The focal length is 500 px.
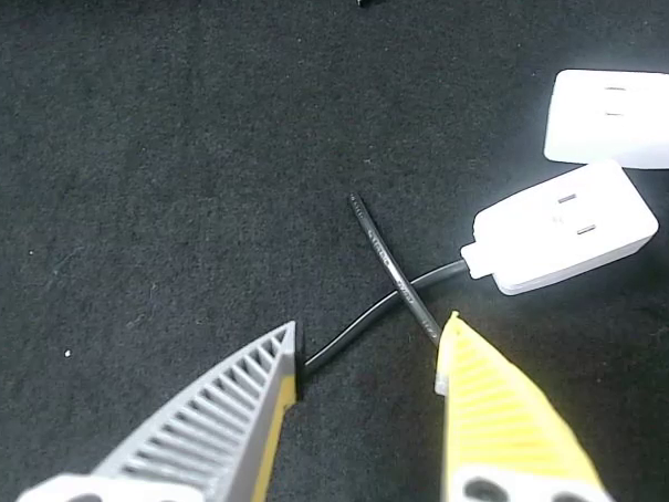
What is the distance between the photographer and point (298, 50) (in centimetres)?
22.9

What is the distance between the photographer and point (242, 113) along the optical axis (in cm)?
22.0

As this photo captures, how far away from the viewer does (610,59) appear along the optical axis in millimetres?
204

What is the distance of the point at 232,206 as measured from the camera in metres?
0.20

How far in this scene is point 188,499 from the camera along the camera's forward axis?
0.233ft

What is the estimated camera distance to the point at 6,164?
0.23 m

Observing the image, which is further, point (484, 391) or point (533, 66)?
point (533, 66)

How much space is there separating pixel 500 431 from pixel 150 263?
147 mm

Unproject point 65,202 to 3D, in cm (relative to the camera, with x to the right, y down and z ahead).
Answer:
(-11.5, -2.1, 21.5)

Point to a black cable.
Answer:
[349, 332]

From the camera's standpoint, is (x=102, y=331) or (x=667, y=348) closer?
(x=667, y=348)

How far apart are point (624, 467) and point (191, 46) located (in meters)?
0.24

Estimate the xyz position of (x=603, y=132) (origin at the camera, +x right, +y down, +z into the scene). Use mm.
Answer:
(91, -40, 173)

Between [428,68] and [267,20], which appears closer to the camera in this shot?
[428,68]

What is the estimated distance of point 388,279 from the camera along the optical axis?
18.2cm

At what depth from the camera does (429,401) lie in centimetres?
16.5

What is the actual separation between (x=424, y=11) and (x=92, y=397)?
0.688ft

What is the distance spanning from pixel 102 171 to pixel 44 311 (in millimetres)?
63
